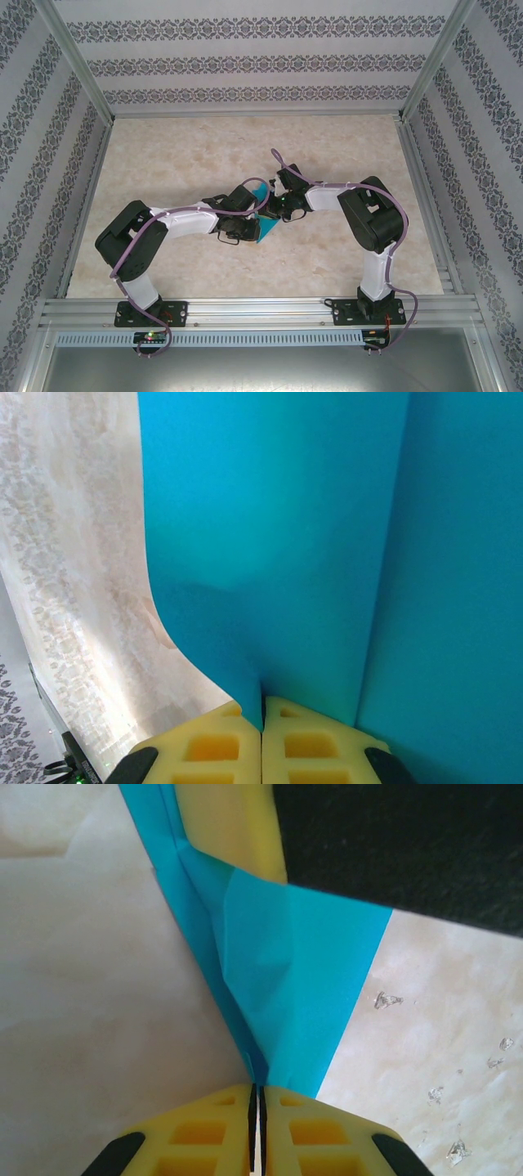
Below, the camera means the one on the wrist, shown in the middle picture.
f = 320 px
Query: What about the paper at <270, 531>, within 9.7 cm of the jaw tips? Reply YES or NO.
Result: YES.
